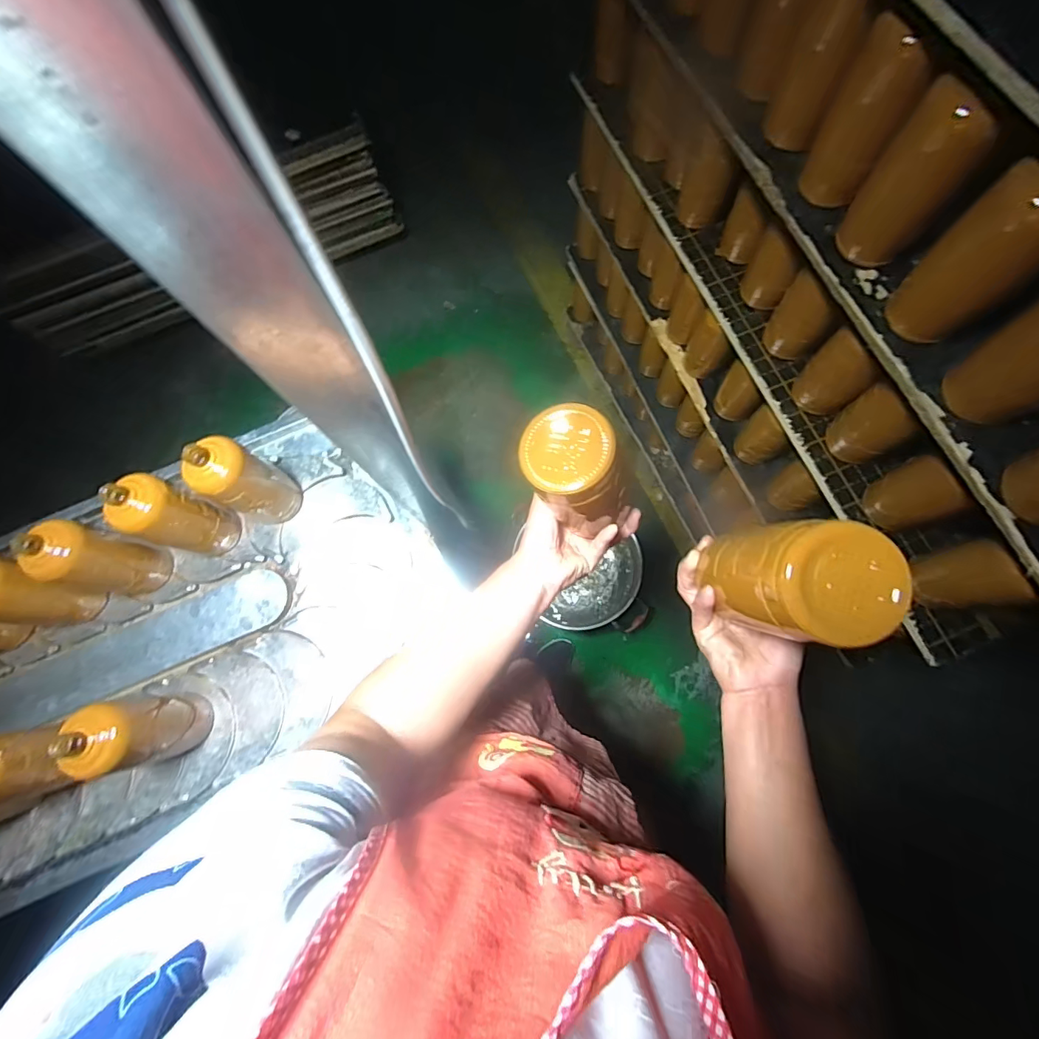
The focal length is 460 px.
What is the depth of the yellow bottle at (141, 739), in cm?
59.7
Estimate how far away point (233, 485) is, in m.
0.633
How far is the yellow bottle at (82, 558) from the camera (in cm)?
65.3
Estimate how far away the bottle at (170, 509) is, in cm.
66.0
